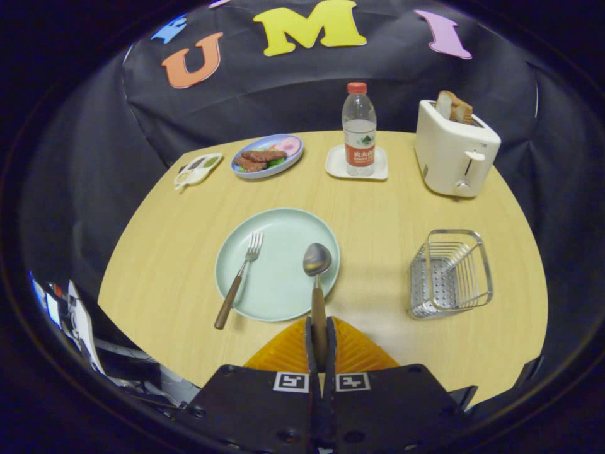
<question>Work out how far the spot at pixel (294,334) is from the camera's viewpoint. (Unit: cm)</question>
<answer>It's 10.8 cm away.</answer>
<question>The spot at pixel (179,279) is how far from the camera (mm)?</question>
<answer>Estimated at 348 mm.</answer>
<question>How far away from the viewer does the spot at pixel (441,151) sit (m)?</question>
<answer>0.260 m, roughly.</answer>
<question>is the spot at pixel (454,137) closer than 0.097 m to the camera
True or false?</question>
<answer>false</answer>
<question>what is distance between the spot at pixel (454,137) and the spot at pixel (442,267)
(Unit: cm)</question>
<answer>Somewhere around 23.8 cm.</answer>
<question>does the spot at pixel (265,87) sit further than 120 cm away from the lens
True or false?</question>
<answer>false</answer>
